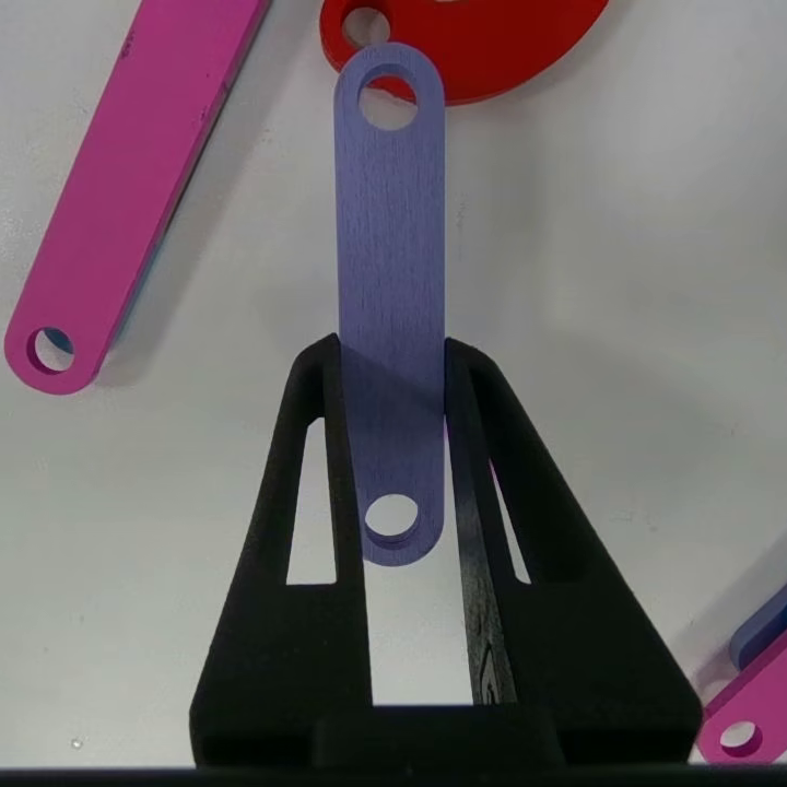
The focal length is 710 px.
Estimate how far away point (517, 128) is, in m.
0.143
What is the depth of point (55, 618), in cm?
16.8
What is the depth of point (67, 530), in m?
0.163
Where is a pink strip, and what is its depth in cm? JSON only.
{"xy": [139, 187], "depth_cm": 13.6}
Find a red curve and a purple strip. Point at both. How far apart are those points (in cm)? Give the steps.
Red curve: at (477, 44), depth ≈ 13.5 cm
Purple strip: at (391, 251), depth ≈ 11.8 cm
Offset in the image plane ≈ 4.7 cm
Depth offset = 13.5 − 11.8 = 1.7 cm
Straight-line distance = √(offset in the image plane² + depth offset²) = √(4.7² + 1.7²) = 5.0 cm
